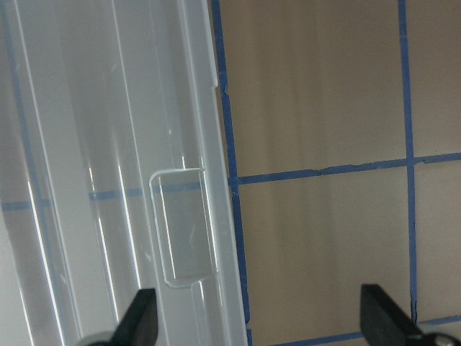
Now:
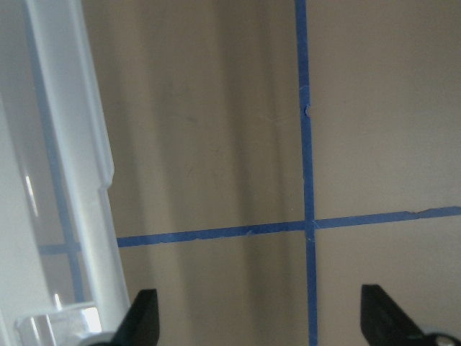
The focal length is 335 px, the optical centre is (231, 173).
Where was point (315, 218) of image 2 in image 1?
[238, 176]
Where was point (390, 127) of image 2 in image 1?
[291, 102]
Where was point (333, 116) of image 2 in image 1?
[246, 94]
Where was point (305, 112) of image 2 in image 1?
[224, 91]
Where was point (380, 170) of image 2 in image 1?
[286, 136]
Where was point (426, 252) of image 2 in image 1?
[329, 203]
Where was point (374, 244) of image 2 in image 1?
[286, 196]
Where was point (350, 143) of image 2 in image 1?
[261, 116]
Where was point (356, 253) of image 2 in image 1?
[273, 204]
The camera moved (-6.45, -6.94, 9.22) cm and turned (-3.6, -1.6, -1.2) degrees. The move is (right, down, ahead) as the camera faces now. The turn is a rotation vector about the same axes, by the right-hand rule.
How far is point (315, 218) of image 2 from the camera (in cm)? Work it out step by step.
Match in image 1: (238, 176)
Lens distortion: small
Without the rotation = (238, 176) rotated by (3.6, 1.6, 1.2) degrees = (248, 155)
Disparity in x = 248 - 315 = -67 px
Pixels from centre = 248 - 231 = 17 px
Depth = (focal length × move right - pixels from centre × move ahead) / disparity = (335 × (-6.45) - 17 × 9.22) / (-67) = (-2160.75 - 156.74) / (-67) = -2317.49 / (-67) = 34.6 cm
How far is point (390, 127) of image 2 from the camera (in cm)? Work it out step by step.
Match in image 1: (291, 102)
Lens distortion: small
Without the rotation = (291, 102) rotated by (3.6, 1.6, 1.2) degrees = (303, 81)
Disparity in x = 303 - 390 = -87 px
Pixels from centre = 303 - 231 = 72 px
Depth = (focal length × move right - pixels from centre × move ahead) / disparity = (335 × (-6.45) - 72 × 9.22) / (-87) = (-2160.75 - 663.84) / (-87) = -2824.59 / (-87) = 32.5 cm
